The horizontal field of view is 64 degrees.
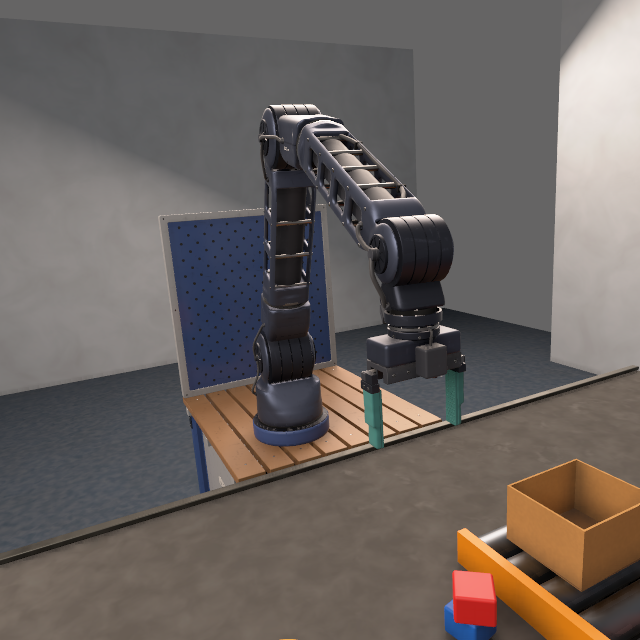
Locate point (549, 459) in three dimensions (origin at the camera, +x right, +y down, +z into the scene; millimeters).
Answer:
(496, 301, 1103)

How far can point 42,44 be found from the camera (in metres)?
4.116

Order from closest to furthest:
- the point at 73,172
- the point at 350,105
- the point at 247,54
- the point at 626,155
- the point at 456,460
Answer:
1. the point at 456,460
2. the point at 626,155
3. the point at 73,172
4. the point at 247,54
5. the point at 350,105

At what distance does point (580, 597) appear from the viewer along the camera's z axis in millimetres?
681

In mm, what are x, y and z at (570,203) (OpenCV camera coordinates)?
(1919, -892, 3913)

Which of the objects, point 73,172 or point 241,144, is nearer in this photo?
point 73,172

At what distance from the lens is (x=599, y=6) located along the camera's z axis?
3.478 meters

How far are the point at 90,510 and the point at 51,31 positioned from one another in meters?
3.779

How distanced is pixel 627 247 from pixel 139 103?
4.096 metres

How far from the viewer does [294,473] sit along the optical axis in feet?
3.636

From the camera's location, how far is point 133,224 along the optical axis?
464.2 centimetres

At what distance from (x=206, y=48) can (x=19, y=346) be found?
3132 mm

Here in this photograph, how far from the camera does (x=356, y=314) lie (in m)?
5.839

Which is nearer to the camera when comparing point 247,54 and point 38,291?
point 38,291

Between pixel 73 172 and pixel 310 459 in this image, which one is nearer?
pixel 310 459

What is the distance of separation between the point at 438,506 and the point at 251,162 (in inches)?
179.71

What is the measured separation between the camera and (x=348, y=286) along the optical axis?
5.731 metres

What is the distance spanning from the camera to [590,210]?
377.3 centimetres

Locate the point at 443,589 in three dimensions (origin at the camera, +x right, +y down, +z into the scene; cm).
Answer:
(18.4, 40.1, 76.0)

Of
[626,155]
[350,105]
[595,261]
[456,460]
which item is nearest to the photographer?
[456,460]

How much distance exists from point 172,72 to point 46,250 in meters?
1.925

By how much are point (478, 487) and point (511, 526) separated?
245mm

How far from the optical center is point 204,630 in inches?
28.16
